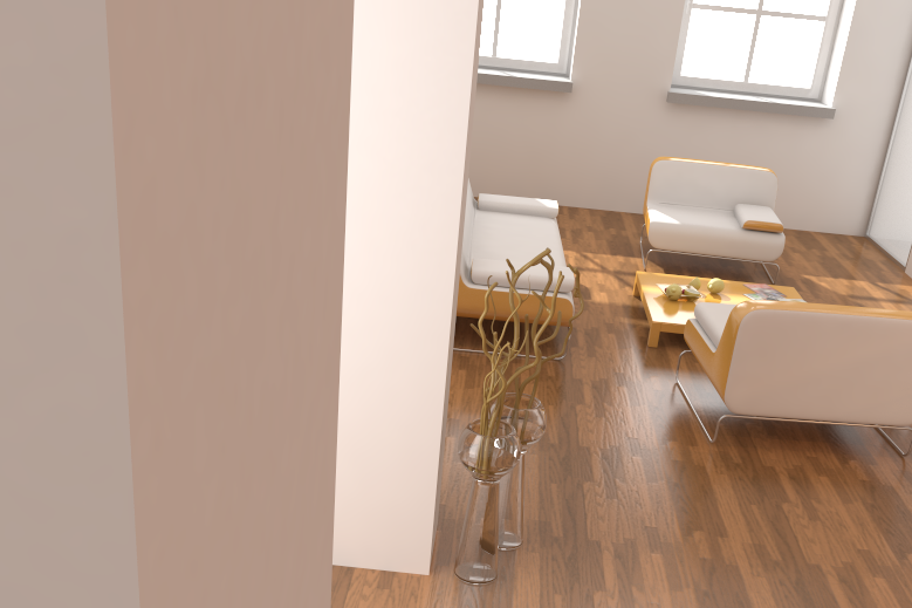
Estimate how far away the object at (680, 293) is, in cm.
611.7
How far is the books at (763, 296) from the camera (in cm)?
628.2
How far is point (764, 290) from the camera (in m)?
6.432
